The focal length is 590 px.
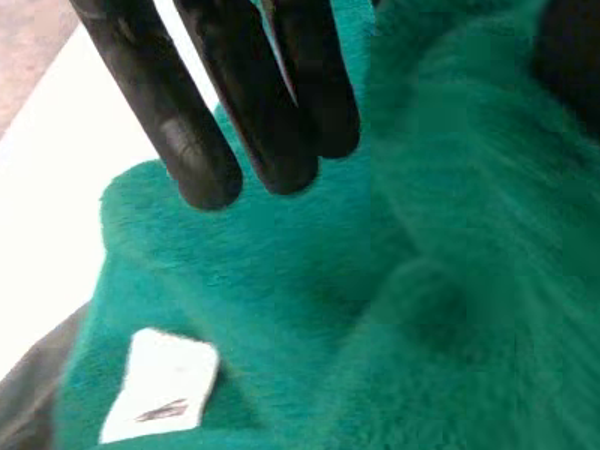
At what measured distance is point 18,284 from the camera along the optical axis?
0.404 metres

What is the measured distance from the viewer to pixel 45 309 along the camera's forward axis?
359 mm

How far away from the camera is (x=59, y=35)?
608 millimetres

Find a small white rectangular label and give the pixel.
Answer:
[162, 384]

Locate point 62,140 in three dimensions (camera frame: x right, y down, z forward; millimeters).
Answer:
(-182, -66, 477)

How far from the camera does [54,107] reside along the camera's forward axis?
53.6cm

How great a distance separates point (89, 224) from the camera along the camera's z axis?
0.372 m

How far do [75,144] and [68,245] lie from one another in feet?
0.344

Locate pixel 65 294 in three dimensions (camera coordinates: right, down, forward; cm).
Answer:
(-13.1, 3.9, 35.2)

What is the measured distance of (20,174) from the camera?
51.0 centimetres

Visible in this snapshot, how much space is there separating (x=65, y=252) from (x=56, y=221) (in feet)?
0.141

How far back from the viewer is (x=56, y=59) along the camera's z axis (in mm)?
611

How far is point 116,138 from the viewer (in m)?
0.405
